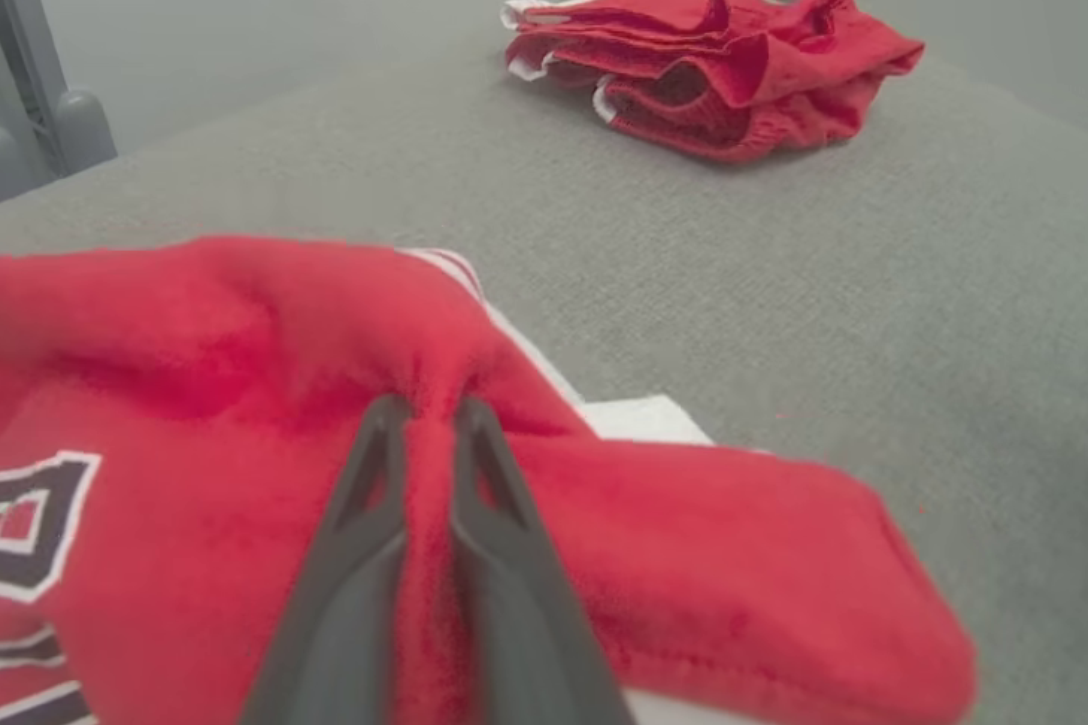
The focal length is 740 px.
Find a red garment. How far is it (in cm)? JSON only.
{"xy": [730, 75], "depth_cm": 30.8}
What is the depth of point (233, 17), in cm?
65.4
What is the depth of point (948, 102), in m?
0.417
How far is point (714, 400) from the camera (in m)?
0.242
